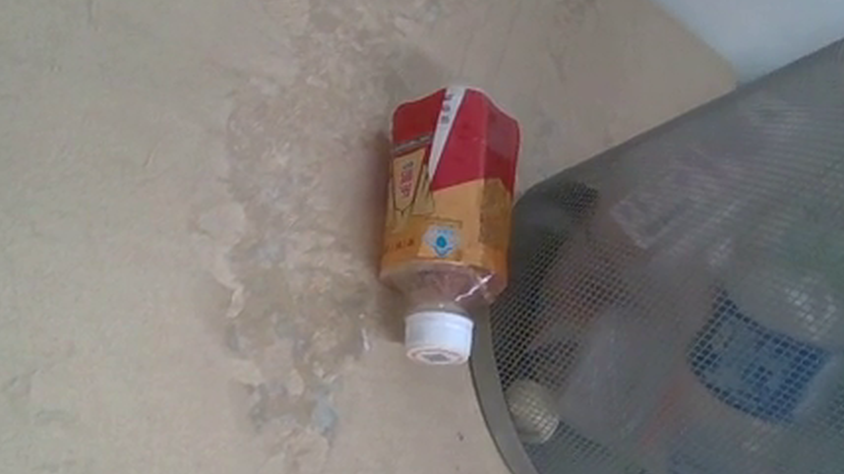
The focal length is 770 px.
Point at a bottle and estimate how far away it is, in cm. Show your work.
Pixel: (453, 142)
Edges: (437, 362), (459, 87)
Size in the image = √((459 - 437)² + (362 - 87)²) = 276 px
Real size ≈ 13.0 cm
Distance = focal length × real size / size in the image = 770 × 13.0 / 276 = 36.3 cm
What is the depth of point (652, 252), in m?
0.35
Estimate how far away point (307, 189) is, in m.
0.36
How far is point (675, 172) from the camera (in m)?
0.36
